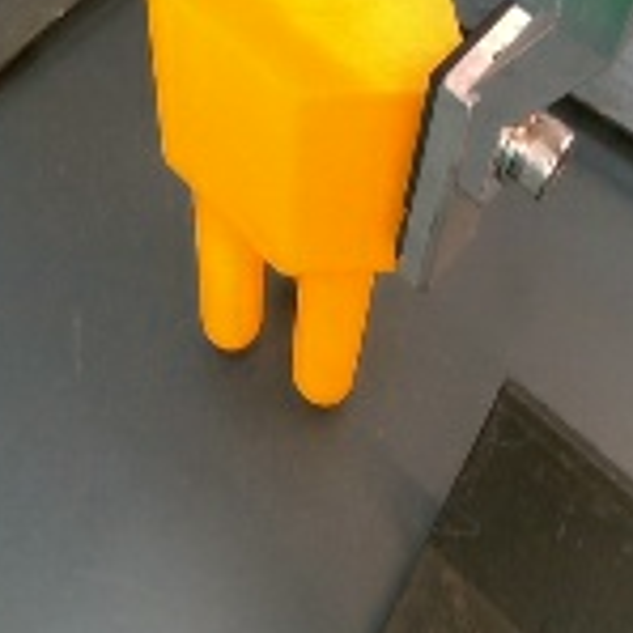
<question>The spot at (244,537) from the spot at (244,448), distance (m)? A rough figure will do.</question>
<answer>~0.02 metres</answer>
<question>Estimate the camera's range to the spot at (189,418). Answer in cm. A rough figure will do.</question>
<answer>Approximately 20 centimetres.</answer>
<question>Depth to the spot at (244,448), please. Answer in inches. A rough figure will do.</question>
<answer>Looks like 8 inches.</answer>
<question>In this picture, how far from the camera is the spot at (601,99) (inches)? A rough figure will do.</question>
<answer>Around 10 inches.</answer>
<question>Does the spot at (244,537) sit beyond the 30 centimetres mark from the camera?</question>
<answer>no</answer>
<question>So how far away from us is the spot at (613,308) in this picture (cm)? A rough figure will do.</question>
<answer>I'd estimate 24 centimetres.</answer>
